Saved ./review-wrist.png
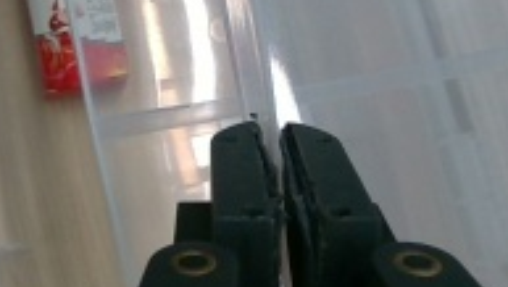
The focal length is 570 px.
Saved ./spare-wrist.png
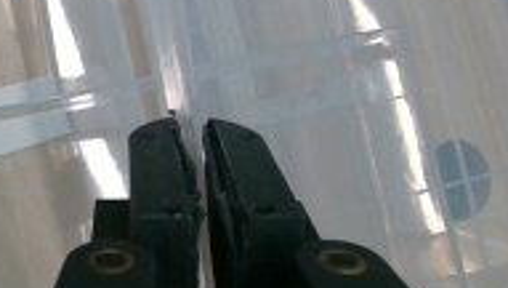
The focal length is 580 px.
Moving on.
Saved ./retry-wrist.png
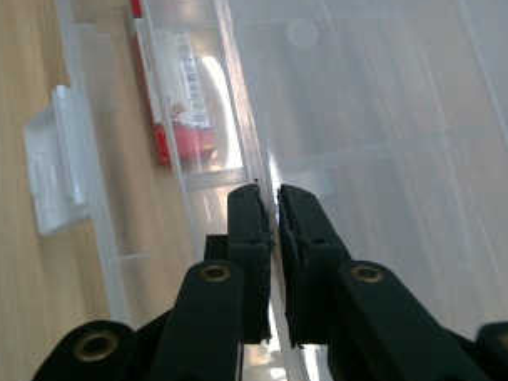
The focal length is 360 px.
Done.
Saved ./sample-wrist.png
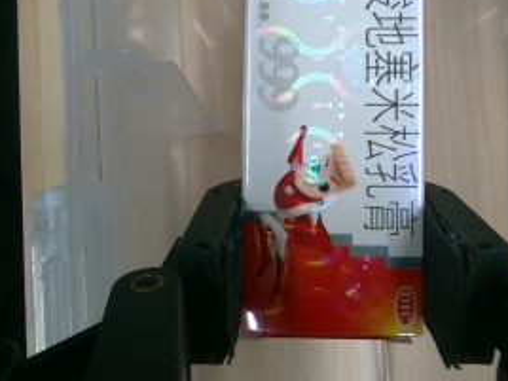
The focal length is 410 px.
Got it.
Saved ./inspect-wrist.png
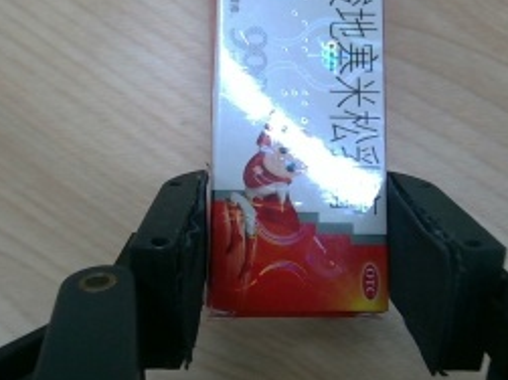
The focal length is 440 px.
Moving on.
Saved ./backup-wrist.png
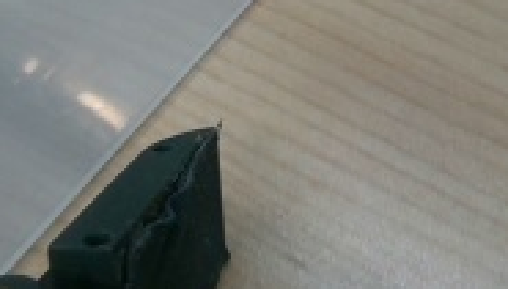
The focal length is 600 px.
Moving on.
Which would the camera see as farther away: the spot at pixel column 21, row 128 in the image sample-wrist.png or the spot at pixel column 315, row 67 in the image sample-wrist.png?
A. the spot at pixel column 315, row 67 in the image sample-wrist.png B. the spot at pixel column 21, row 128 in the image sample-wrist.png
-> B
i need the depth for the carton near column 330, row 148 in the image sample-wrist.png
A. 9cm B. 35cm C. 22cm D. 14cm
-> A
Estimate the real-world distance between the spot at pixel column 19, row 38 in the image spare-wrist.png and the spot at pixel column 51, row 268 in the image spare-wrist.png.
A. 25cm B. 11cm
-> B
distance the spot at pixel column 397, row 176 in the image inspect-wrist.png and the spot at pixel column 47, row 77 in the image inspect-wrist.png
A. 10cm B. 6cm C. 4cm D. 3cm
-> A
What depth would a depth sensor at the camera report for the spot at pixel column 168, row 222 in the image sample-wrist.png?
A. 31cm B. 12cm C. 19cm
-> C
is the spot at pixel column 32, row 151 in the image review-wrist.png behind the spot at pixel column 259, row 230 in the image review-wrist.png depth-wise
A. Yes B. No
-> A
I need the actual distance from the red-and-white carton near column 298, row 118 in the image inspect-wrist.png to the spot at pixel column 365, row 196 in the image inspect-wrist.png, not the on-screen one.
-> 2cm
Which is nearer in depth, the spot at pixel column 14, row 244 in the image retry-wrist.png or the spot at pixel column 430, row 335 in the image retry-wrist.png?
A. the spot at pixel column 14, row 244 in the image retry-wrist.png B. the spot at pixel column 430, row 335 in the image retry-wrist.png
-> B
